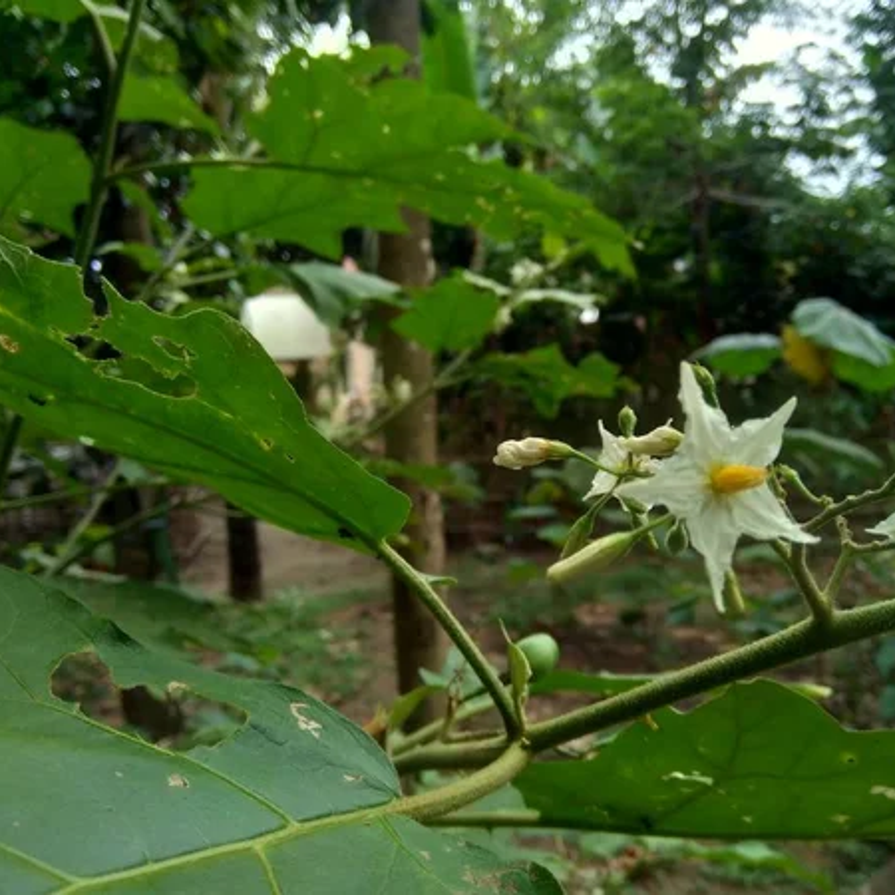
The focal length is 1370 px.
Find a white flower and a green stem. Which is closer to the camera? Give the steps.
White flower: at (720, 482), depth ≈ 16.0 cm
Green stem: at (454, 635), depth ≈ 18.5 cm
Compare the depths: 16.0 < 18.5
Answer: white flower
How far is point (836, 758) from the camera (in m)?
0.18
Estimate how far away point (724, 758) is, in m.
0.18
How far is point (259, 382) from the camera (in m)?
0.17
